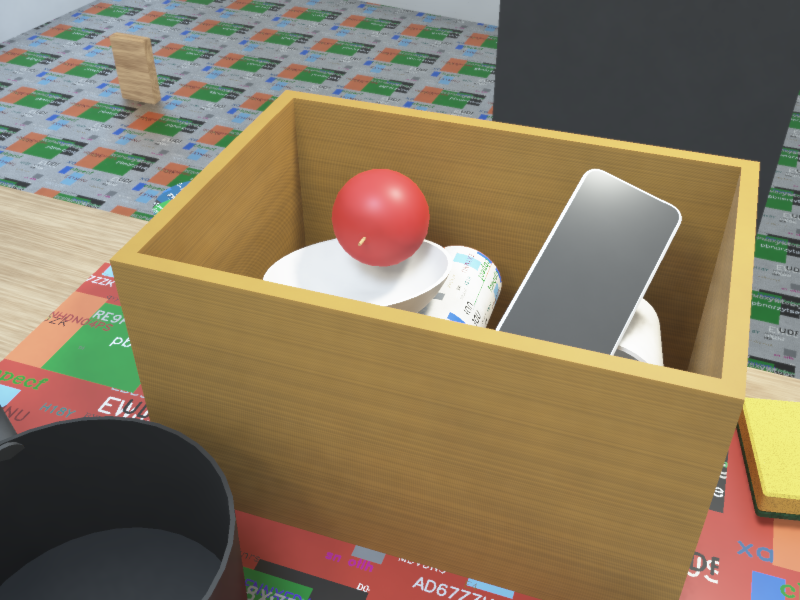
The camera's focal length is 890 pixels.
Of the spot at pixel x=12, y=343 and the spot at pixel x=582, y=210, the lower depth value goes to the spot at pixel x=582, y=210.
The camera sees the phone at x=594, y=266 at a depth of 604 mm.
From the viewpoint of this photo, the spot at pixel x=249, y=50 is 3741 mm away.
Relative to the camera, the spot at pixel x=222, y=102 sits at a depth of 3352 mm.
